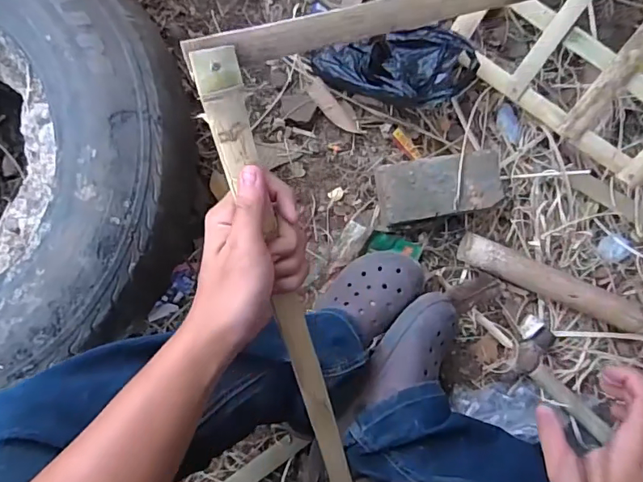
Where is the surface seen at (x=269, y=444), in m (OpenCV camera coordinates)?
(-0.071, 0.281, 0.672)

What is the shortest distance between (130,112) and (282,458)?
0.483 meters

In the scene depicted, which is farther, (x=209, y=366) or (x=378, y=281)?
(x=378, y=281)

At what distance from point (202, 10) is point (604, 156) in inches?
24.18

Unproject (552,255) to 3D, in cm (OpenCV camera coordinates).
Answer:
(35.1, 2.4, 73.6)

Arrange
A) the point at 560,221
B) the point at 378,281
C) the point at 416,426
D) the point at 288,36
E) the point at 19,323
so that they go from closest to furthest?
the point at 288,36 → the point at 19,323 → the point at 416,426 → the point at 378,281 → the point at 560,221

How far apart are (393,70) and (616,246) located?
1.404ft

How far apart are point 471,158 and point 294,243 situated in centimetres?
42.1

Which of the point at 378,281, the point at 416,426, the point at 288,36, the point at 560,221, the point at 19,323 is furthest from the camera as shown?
the point at 560,221

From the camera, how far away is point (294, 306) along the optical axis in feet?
1.240

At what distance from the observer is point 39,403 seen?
1.136ft

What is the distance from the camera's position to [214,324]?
1.027ft

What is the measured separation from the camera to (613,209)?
0.739 m

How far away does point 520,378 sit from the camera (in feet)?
2.386

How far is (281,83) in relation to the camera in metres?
0.727

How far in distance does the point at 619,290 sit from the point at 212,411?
633mm

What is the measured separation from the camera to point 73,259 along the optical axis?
46.9cm

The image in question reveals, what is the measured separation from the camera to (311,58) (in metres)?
0.714

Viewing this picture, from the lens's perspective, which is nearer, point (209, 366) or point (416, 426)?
point (209, 366)

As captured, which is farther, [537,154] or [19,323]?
[537,154]

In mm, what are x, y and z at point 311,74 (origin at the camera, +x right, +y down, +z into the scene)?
(-14, -244, 719)

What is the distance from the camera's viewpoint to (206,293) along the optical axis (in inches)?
12.51

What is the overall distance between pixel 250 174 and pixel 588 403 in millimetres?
639
